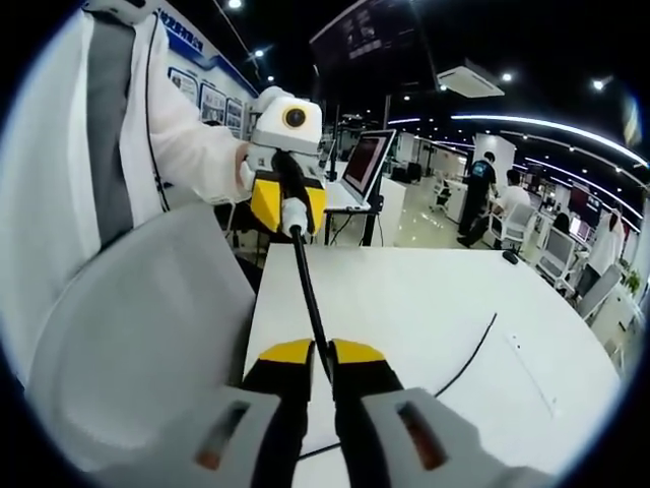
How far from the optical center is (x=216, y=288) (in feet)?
1.11

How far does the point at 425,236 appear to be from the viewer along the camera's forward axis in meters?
2.91

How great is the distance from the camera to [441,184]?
13.030 feet

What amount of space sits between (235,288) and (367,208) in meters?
0.42

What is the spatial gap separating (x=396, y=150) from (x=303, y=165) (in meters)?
6.01

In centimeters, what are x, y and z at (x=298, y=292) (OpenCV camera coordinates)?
(-6.1, 10.6, 47.8)

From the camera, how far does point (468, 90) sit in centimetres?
211.9

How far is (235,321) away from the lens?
1.177 ft

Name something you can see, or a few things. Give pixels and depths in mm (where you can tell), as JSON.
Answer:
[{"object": "cable", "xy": [308, 285]}, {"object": "gland", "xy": [294, 217], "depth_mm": 150}]

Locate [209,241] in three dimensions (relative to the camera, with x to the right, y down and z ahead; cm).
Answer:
(-20.7, -0.7, 34.6)

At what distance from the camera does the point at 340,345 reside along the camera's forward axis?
0.10m

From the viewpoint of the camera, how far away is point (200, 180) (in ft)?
0.95

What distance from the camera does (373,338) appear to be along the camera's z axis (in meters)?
0.37

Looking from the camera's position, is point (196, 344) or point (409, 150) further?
point (409, 150)

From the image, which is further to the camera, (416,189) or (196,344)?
(416,189)

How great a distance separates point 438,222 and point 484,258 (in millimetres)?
3273

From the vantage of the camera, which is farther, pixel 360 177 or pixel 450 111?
pixel 450 111

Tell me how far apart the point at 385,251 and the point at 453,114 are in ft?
17.91
